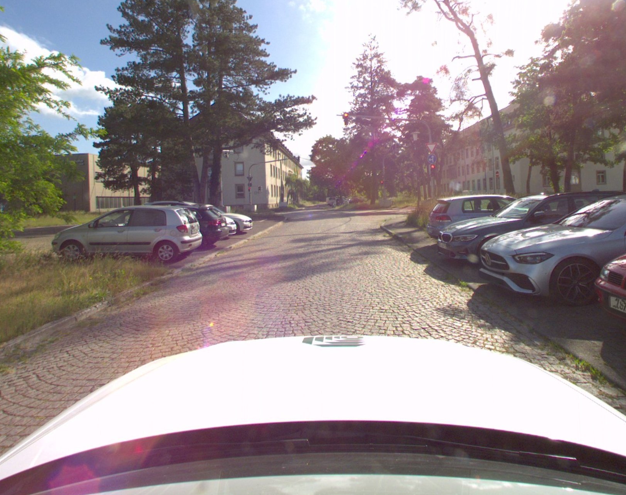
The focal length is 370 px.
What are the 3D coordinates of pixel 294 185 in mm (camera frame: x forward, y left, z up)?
(77101, 3814, 12814)

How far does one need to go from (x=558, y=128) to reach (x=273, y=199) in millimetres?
56553

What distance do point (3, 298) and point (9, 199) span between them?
22.2 ft

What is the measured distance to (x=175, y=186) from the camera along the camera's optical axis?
59412mm

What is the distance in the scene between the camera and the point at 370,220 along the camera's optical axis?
25282mm

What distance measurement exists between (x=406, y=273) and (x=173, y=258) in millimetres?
6113

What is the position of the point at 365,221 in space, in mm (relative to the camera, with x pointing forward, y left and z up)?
(23832, -3398, 1675)

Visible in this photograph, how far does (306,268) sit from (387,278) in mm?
1947

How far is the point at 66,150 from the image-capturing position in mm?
8978

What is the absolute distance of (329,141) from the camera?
66.5 m

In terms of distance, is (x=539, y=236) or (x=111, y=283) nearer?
(x=539, y=236)

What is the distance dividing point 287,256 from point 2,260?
261 inches

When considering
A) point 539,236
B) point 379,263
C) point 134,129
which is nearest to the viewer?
point 539,236

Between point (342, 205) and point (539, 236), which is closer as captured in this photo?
point (539, 236)

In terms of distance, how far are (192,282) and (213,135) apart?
80.2 feet

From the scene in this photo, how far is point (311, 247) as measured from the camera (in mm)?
12070

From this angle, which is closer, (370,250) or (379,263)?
(379,263)

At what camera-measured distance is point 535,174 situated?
55.8 meters

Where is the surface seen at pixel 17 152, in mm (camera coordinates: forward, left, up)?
(9499, 7448, 2402)

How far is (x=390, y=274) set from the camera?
7.53 m

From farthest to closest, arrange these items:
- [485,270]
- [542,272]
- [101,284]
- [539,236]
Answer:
[101,284] → [485,270] → [539,236] → [542,272]

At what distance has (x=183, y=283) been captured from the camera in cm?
778

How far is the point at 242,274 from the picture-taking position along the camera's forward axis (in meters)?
8.18
